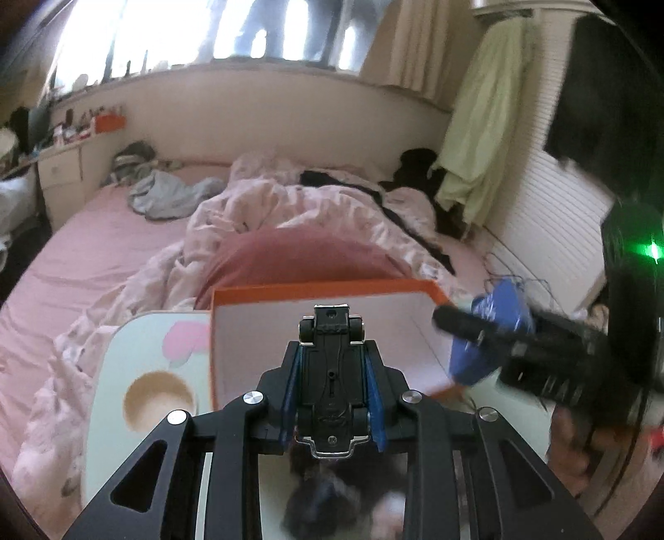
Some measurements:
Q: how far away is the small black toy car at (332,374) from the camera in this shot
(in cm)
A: Approximately 9.4 cm.
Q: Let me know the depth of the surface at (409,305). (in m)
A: Its depth is about 0.276 m.
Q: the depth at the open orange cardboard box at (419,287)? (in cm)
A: 28.0 cm or so.
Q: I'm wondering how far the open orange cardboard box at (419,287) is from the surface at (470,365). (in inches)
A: Close to 6.3 in.
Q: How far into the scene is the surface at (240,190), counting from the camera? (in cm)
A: Its depth is about 57.2 cm.
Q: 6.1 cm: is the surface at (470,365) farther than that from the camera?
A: yes
